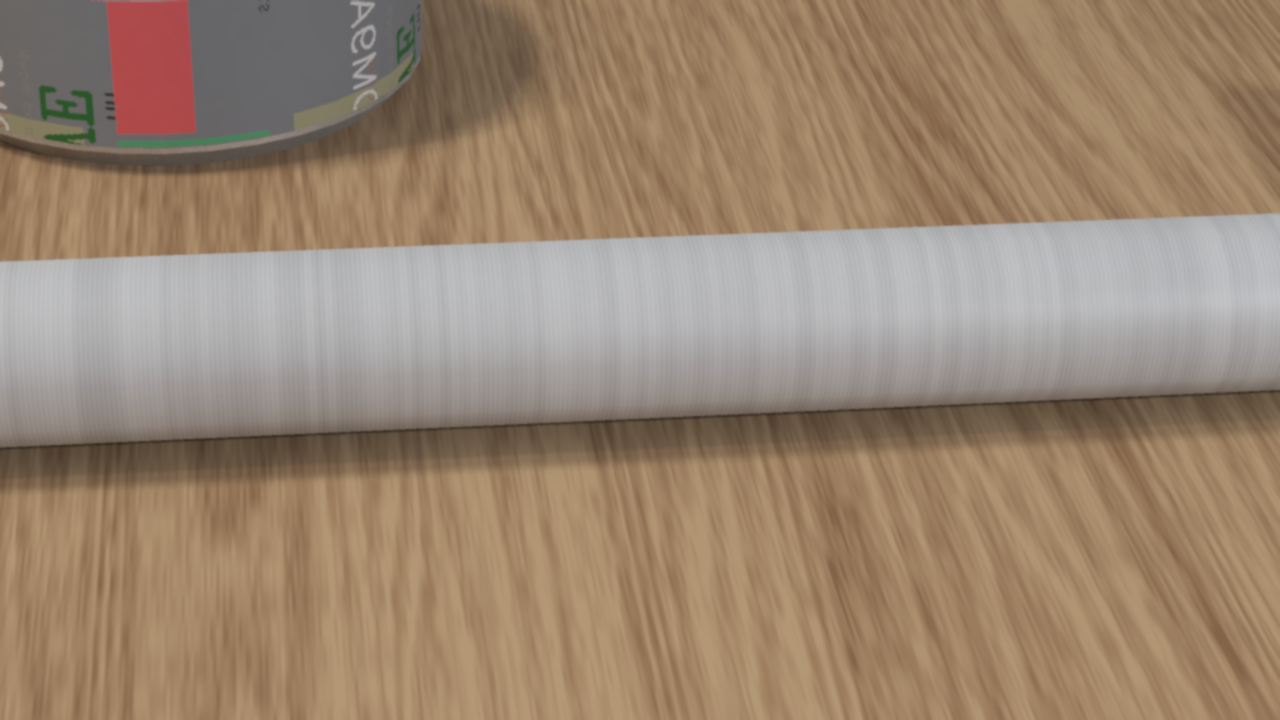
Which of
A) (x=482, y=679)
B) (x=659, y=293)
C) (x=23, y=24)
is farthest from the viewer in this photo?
(x=23, y=24)

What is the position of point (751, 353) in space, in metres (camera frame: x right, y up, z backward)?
(0.015, 0.001, -0.384)

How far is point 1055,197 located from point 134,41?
0.148 metres

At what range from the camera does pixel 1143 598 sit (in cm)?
36.2

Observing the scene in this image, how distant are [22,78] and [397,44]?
62mm

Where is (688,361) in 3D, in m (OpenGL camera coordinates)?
(0.006, 0.000, -0.383)

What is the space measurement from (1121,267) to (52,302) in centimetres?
14.2

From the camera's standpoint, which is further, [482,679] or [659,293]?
[659,293]

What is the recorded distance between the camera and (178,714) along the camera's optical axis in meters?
0.337

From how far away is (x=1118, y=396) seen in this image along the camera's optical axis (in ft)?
1.309

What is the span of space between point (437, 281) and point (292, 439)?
3.1cm

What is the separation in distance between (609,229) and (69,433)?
0.340 ft

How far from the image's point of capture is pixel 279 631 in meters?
0.352

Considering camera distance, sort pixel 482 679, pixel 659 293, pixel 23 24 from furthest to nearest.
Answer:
pixel 23 24, pixel 659 293, pixel 482 679

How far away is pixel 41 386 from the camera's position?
373mm

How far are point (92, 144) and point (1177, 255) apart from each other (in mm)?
176

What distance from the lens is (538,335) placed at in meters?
0.380

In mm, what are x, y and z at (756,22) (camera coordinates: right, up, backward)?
(21, 61, -524)

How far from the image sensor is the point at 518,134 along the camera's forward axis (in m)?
0.480

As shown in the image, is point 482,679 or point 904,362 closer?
point 482,679

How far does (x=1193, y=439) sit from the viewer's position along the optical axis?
396mm

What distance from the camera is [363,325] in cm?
37.7

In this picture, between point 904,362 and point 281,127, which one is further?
point 281,127
